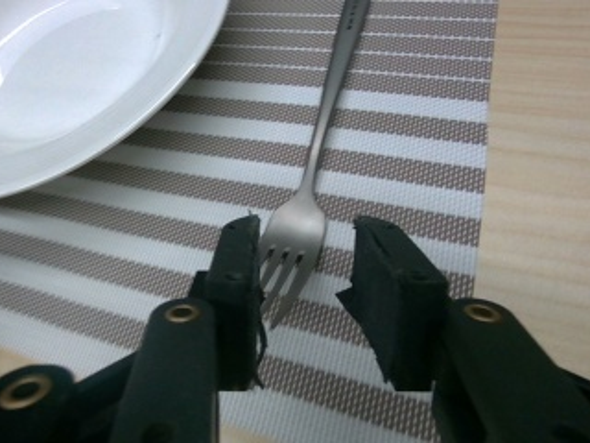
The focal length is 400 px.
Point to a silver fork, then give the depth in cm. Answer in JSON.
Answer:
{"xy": [316, 157], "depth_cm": 17.3}

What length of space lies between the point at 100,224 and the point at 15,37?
0.151 m

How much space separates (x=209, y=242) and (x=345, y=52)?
115mm

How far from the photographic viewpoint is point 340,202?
16.7 cm

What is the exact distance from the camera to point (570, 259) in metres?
0.145

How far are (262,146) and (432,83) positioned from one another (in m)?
0.082

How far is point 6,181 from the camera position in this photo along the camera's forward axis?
153 mm

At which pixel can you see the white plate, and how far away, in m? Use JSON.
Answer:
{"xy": [48, 83], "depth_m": 0.214}

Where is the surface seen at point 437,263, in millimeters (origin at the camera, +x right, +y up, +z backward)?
(52, -15, -151)

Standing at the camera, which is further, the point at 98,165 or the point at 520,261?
the point at 98,165

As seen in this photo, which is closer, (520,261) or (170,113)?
(520,261)

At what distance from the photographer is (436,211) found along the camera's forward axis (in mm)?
159

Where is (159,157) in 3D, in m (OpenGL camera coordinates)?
(-0.066, 0.031, -0.190)

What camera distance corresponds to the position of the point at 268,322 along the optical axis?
0.491 ft

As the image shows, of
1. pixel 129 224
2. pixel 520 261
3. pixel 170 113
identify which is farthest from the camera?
pixel 170 113

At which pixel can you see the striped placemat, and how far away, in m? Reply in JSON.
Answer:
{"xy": [399, 119], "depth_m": 0.180}

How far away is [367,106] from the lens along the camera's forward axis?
0.608ft

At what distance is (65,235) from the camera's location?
0.179 metres

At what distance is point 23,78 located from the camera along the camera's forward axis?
0.219 m

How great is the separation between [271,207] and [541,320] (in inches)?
4.13
